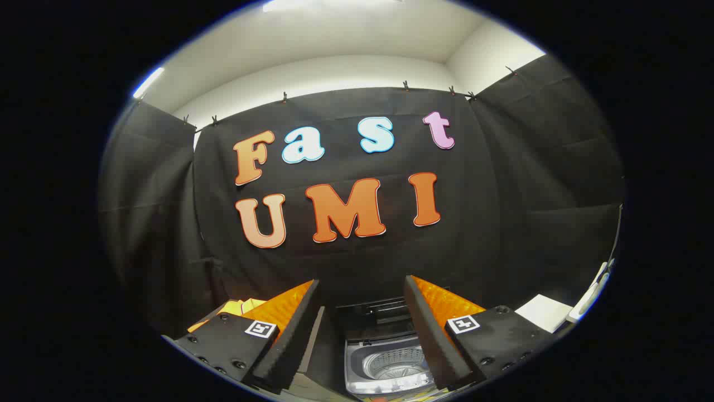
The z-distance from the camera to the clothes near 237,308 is 44.0 centimetres.
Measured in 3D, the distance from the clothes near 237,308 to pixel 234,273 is 55.0 centimetres.
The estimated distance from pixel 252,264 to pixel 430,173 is 119.6 centimetres.
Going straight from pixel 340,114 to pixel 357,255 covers 92.6 centimetres.
